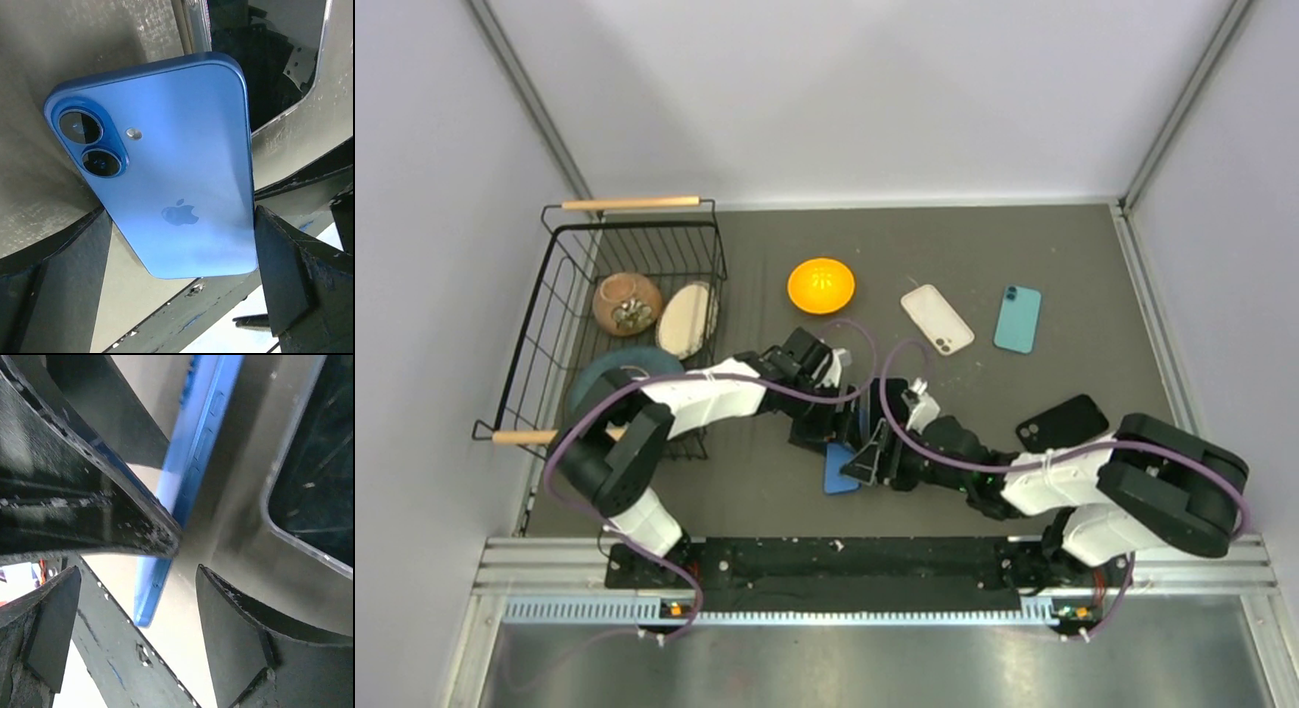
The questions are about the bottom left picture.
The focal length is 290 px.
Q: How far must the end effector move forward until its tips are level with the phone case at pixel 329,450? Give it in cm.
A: 0.7 centimeters.
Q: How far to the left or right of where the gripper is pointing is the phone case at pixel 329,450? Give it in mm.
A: Right by 69 millimeters.
